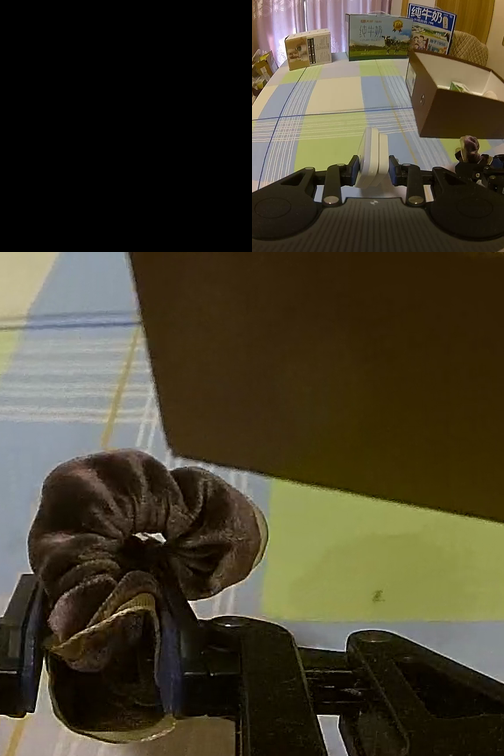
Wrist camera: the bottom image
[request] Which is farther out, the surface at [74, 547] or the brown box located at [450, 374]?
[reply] the brown box located at [450, 374]
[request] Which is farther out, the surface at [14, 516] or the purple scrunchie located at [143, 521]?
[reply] the surface at [14, 516]
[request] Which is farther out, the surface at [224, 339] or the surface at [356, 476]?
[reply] the surface at [356, 476]
